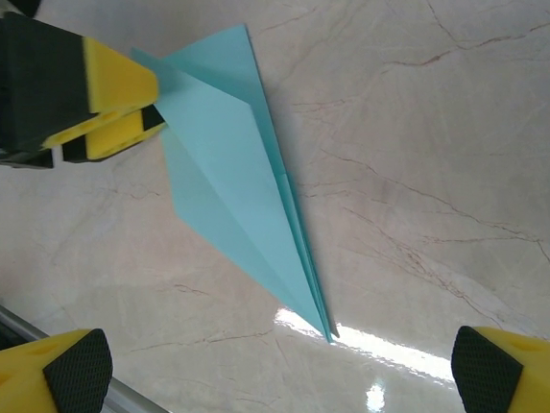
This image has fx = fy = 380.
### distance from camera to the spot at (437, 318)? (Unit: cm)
17.0 cm.

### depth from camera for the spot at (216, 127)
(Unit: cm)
21.4 cm.

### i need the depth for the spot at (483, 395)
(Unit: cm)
8.1 cm.

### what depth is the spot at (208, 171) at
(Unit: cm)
22.0 cm.

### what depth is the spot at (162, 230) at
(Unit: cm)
27.1 cm.

